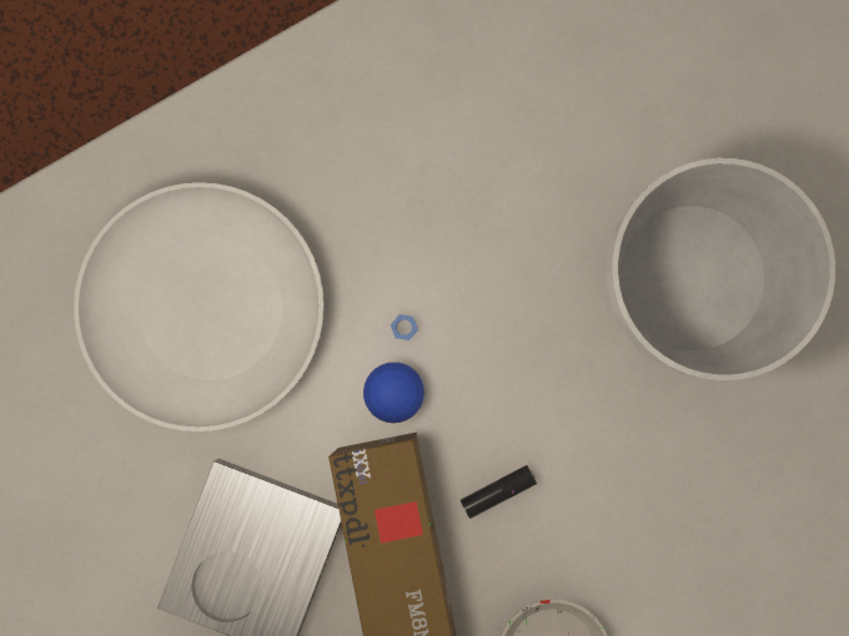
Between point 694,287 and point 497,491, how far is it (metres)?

0.19

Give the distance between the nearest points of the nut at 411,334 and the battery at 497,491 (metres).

0.11

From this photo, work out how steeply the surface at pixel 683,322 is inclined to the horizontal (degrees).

0

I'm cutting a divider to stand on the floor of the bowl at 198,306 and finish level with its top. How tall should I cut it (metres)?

0.04

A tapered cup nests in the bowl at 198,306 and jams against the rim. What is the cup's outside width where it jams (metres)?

0.15

